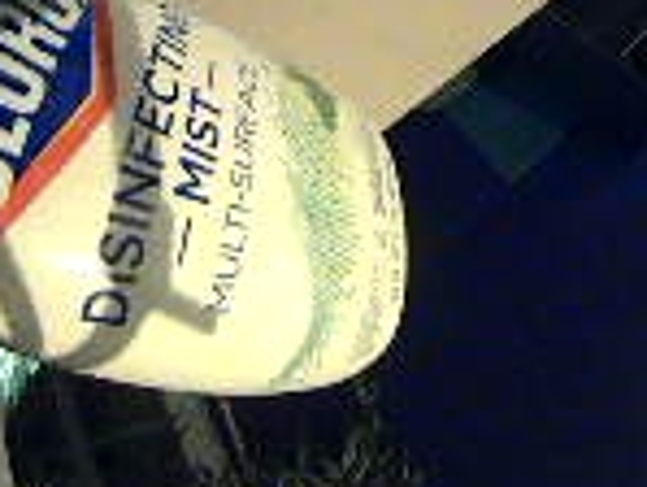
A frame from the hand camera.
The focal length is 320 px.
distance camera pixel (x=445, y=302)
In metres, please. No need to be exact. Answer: 1.20 metres
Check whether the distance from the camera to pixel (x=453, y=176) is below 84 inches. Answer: yes
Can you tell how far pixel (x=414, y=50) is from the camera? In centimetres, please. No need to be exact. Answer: 37 centimetres
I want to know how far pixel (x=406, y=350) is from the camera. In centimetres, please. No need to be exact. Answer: 124 centimetres
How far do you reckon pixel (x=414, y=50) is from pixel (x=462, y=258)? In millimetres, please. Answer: 995 millimetres
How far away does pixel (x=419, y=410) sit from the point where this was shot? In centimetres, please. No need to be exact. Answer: 114 centimetres
